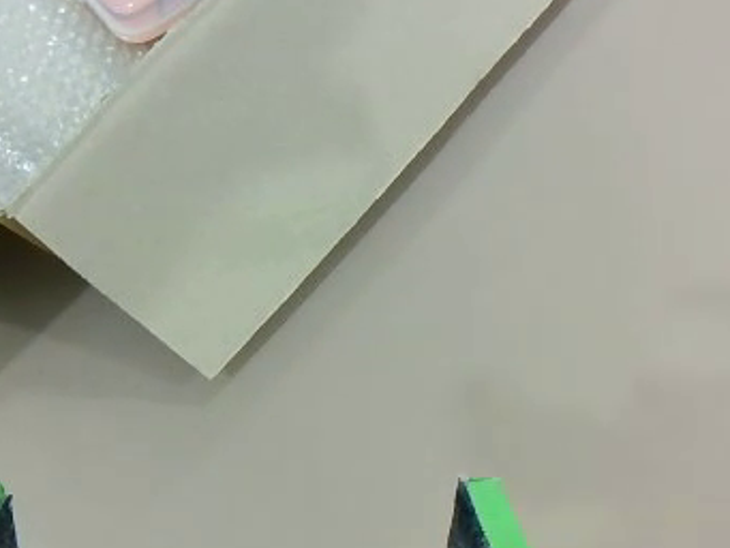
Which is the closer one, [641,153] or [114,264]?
[114,264]

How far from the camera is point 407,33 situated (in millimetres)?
374

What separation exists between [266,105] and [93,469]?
206 millimetres

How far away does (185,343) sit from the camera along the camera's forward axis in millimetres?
361

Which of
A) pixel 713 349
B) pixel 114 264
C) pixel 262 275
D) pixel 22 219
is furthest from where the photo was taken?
pixel 713 349

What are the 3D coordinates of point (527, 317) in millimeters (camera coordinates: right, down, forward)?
(86, 23, 400)

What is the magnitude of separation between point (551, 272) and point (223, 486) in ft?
0.670

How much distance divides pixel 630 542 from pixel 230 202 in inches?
10.69

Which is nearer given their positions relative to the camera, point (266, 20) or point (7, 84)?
point (266, 20)

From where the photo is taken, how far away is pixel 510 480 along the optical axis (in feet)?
1.262

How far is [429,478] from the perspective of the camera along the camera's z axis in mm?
383

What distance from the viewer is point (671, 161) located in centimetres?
42.0

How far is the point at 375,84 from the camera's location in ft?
1.222

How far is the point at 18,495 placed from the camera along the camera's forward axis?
0.372 m

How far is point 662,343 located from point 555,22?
0.635 ft

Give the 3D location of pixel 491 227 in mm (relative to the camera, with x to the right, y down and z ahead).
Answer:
(67, -25, 408)

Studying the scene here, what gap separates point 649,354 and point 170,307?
0.825 ft

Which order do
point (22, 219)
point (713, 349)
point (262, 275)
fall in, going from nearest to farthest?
1. point (22, 219)
2. point (262, 275)
3. point (713, 349)

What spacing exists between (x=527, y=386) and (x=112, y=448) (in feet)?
0.716

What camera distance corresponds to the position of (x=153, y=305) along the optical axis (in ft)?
1.141

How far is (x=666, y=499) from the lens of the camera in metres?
0.385

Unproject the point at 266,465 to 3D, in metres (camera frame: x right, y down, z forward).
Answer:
(-0.049, 0.097, 0.381)

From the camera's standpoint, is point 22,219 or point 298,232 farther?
point 298,232
